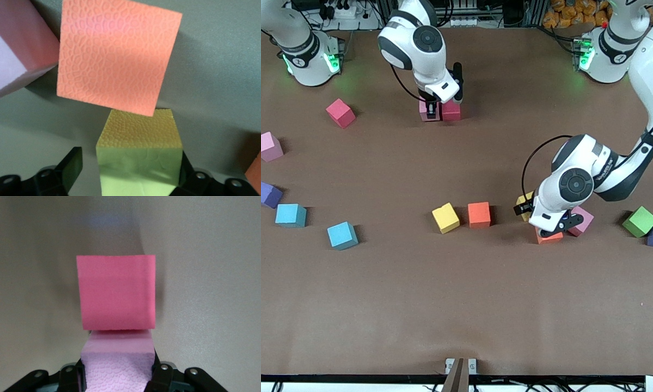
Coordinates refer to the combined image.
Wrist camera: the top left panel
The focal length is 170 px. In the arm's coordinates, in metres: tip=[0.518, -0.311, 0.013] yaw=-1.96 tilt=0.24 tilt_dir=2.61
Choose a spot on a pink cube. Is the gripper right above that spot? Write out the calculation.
Pink cube: at (21, 45)
Where the gripper would land: (128, 157)
Error right in the image ~ -0.060 m
Error up in the image ~ 0.109 m
Image right, in the arm's axes = (cos(yaw), sin(yaw)) = (cos(-1.96), sin(-1.96)) = (-0.379, -0.925)
Image up, in the arm's axes = (-sin(yaw), cos(yaw)) = (0.925, -0.379)
Move = error right * image right + error up * image up = -0.060 * (-0.379, -0.925) + 0.109 * (0.925, -0.379) = (0.124, 0.014) m
Goal = tip + move = (0.518, -0.311) + (0.124, 0.014) = (0.642, -0.297) m
Distance to move = sqrt(0.124**2 + 0.014**2) = 0.125 m
Lined up (within 0.02 m)? 0.125 >= 0.02, so no
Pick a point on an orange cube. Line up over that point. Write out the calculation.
Orange cube: at (115, 58)
Where the gripper would land: (128, 157)
Error right in the image ~ 0.002 m
Error up in the image ~ 0.101 m
Image right, in the arm's axes = (cos(yaw), sin(yaw)) = (cos(-1.96), sin(-1.96)) = (-0.379, -0.925)
Image up, in the arm's axes = (-sin(yaw), cos(yaw)) = (0.925, -0.379)
Move = error right * image right + error up * image up = 0.002 * (-0.379, -0.925) + 0.101 * (0.925, -0.379) = (0.093, -0.040) m
Goal = tip + move = (0.518, -0.311) + (0.093, -0.040) = (0.611, -0.351) m
Distance to move = sqrt(0.093**2 + (-0.040)**2) = 0.101 m
Lined up already (within 0.02 m)? 0.101 >= 0.02, so no
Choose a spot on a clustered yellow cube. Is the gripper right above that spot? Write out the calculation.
Clustered yellow cube: at (137, 131)
Where the gripper would land: (128, 157)
Error right in the image ~ 0.011 m
Error up in the image ~ 0.042 m
Image right, in the arm's axes = (cos(yaw), sin(yaw)) = (cos(-1.96), sin(-1.96)) = (-0.379, -0.925)
Image up, in the arm's axes = (-sin(yaw), cos(yaw)) = (0.925, -0.379)
Move = error right * image right + error up * image up = 0.011 * (-0.379, -0.925) + 0.042 * (0.925, -0.379) = (0.035, -0.026) m
Goal = tip + move = (0.518, -0.311) + (0.035, -0.026) = (0.553, -0.337) m
Distance to move = sqrt(0.035**2 + (-0.026)**2) = 0.044 m
Lined up (within 0.02 m)? 0.044 >= 0.02, so no
